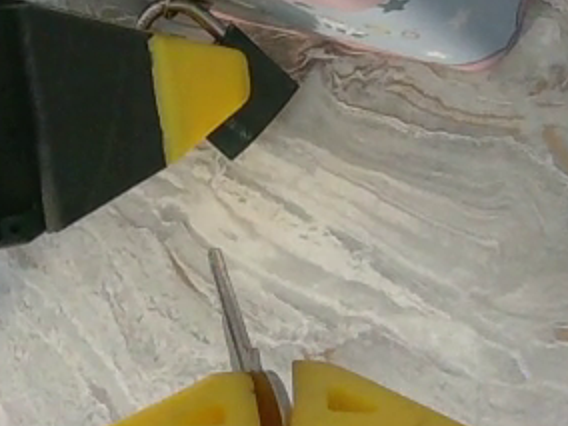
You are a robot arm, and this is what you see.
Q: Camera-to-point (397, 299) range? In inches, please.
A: 8.6 inches
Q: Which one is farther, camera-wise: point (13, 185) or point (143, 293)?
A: Point (143, 293)
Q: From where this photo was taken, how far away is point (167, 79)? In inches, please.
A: 8.0 inches
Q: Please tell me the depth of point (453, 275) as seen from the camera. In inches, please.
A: 8.2 inches
